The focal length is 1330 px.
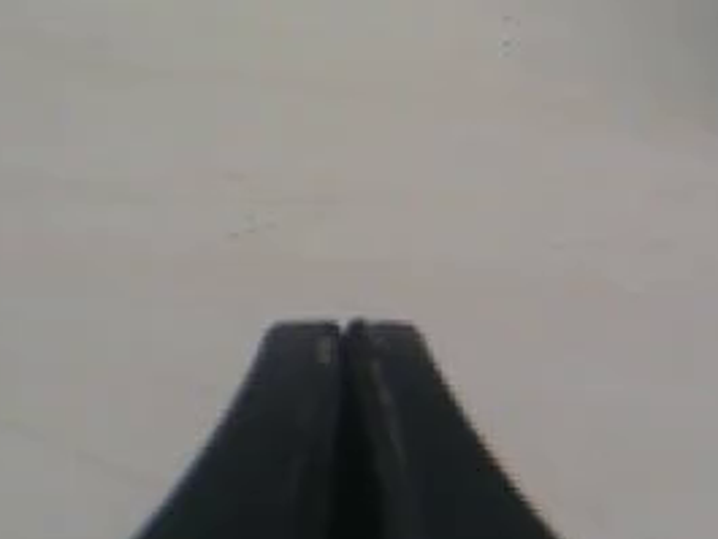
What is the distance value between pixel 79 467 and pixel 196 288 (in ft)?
0.205

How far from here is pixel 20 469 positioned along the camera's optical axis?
31.9 cm

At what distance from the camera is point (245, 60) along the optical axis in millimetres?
440

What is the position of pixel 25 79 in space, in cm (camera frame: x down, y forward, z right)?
(-6.0, 41.9, -10.6)

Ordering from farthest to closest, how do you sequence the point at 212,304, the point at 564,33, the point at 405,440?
the point at 564,33, the point at 212,304, the point at 405,440

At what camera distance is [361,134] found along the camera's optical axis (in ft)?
1.381

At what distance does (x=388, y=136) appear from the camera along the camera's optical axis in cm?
42.2

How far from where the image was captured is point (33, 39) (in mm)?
436

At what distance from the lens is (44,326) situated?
349 millimetres

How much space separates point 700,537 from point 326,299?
4.37 inches

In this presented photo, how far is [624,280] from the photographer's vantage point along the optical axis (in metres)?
0.388

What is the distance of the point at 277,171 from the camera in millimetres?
403

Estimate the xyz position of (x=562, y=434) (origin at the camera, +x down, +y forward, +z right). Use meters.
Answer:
(0.041, 0.346, 0.051)

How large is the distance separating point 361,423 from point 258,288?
10.66 inches

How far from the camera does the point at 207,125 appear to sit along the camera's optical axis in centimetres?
41.4

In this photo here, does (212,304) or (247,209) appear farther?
(247,209)

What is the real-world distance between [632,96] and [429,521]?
1.262 ft

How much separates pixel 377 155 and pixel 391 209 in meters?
0.025

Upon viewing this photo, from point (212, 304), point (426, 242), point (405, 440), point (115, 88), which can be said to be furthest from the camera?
point (115, 88)

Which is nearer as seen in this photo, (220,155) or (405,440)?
(405,440)

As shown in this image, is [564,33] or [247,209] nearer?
[247,209]

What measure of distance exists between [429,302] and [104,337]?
0.290ft

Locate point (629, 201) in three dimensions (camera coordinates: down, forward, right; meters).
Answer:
(-0.021, 0.414, 0.083)
